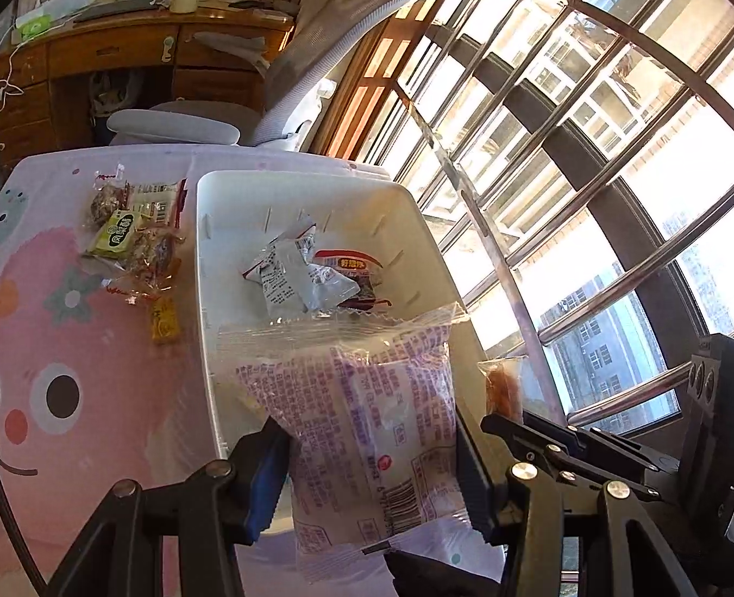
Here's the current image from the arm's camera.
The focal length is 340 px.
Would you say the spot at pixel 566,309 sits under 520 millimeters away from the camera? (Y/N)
Y

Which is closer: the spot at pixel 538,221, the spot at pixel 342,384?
The spot at pixel 342,384

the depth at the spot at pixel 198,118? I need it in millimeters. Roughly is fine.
442 millimeters

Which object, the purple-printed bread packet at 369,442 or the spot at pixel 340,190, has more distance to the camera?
The spot at pixel 340,190

